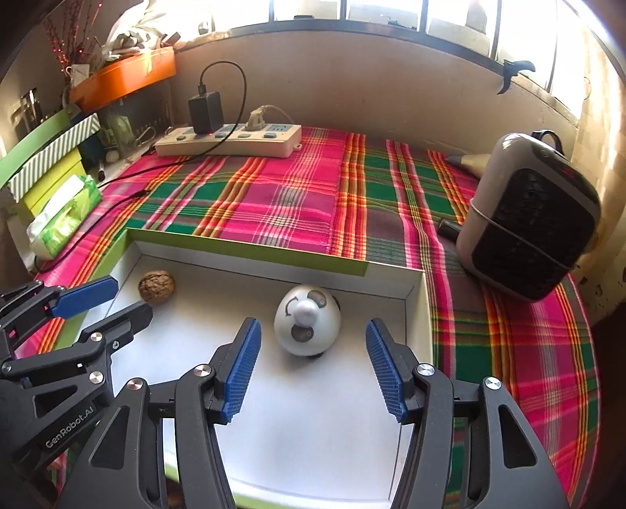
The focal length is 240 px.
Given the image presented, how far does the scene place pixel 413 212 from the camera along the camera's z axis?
240 mm

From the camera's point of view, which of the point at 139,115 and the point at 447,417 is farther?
the point at 139,115

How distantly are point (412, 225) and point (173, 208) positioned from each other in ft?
0.841

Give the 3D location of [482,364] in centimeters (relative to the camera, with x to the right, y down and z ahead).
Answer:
(12.7, 7.6, 13.4)

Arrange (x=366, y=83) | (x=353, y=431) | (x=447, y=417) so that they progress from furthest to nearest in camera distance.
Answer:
(x=366, y=83) > (x=353, y=431) > (x=447, y=417)

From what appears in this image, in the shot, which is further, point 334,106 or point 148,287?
point 334,106

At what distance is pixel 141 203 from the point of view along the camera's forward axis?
24.7 centimetres

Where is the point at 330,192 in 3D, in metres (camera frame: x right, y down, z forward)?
(0.021, -0.076, 0.254)

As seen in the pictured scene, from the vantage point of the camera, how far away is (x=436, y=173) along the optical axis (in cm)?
30.5

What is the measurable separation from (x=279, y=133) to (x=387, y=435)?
357 mm

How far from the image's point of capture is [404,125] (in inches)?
14.41

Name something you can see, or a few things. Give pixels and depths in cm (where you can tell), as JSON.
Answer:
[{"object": "box", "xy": [250, 251], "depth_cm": 15.6}, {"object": "heater", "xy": [528, 219]}, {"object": "panda toy", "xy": [306, 327], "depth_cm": 13.5}, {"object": "plaid cloth", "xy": [274, 196], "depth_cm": 24.4}]

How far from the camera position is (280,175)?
10.80 inches

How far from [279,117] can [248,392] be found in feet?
1.365

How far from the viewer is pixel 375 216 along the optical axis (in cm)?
22.9

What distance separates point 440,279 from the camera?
0.601 feet

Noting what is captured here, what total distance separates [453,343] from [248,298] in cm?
15.3

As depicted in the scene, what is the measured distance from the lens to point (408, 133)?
37.3 centimetres
